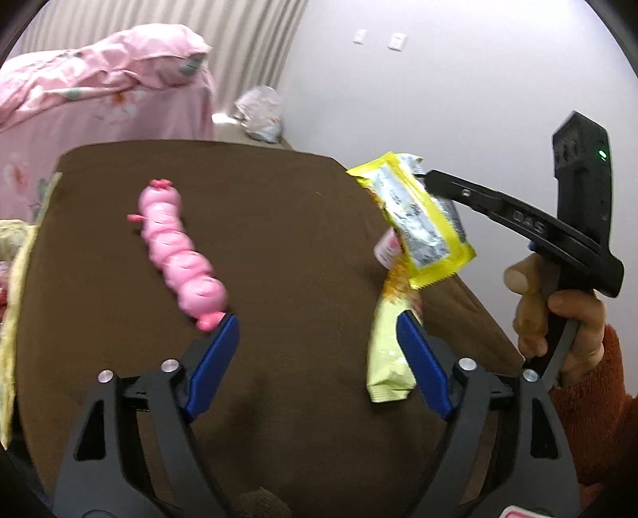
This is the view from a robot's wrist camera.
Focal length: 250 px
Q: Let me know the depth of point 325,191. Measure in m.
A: 0.390 m
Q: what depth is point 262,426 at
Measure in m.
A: 0.115 m
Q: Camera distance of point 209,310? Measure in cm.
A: 14.4 cm
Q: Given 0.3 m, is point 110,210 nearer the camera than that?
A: yes
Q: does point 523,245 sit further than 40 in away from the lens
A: no
